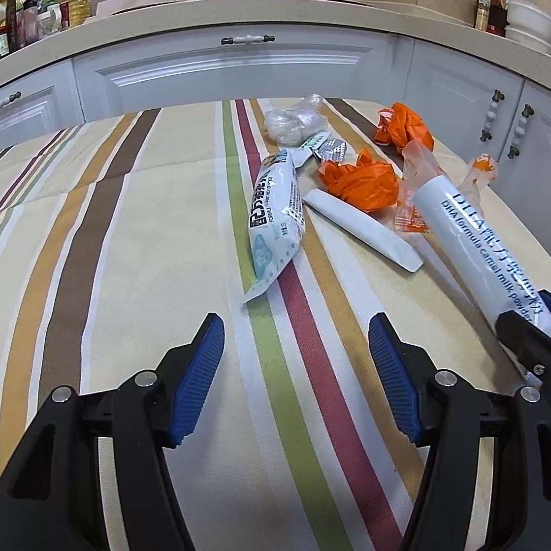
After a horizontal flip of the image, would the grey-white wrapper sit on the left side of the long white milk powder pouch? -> no
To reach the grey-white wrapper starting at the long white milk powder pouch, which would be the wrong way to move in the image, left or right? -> right
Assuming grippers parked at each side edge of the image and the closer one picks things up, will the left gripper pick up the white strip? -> no
